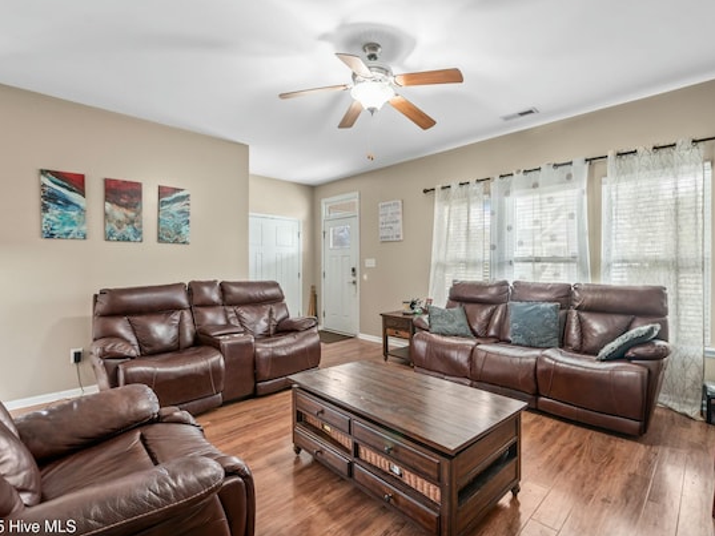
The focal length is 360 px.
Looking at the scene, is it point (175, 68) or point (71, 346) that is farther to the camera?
point (71, 346)

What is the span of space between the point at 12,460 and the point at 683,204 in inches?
167

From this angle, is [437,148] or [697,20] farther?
[437,148]

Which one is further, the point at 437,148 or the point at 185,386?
the point at 437,148

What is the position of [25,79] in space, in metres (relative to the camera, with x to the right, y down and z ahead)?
(-2.67, -1.53, 3.14)

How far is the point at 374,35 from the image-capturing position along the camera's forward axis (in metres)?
2.34

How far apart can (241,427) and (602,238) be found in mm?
3496

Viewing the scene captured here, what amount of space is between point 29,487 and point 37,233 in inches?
117

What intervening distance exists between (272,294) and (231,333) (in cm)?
92

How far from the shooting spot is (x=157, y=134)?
404 centimetres

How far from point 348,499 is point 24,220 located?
359cm

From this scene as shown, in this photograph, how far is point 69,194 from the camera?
3.55 m

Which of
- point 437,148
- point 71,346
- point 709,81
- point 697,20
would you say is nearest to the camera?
point 697,20

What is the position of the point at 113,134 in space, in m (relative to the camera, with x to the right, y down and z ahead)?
(-2.40, -1.32, 3.77)

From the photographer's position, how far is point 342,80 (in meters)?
2.95

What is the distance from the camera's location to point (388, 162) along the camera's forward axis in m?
5.23

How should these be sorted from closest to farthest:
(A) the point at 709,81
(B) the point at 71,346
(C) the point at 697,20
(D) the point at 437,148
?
(C) the point at 697,20 < (A) the point at 709,81 < (B) the point at 71,346 < (D) the point at 437,148

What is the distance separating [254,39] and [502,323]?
3.17m

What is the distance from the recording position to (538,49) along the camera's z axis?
241 cm

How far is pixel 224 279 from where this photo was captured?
4.59 meters

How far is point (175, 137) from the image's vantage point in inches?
164

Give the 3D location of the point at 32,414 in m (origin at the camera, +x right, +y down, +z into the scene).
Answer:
(-1.38, 0.63, 1.65)

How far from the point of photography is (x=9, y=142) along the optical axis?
10.8 feet
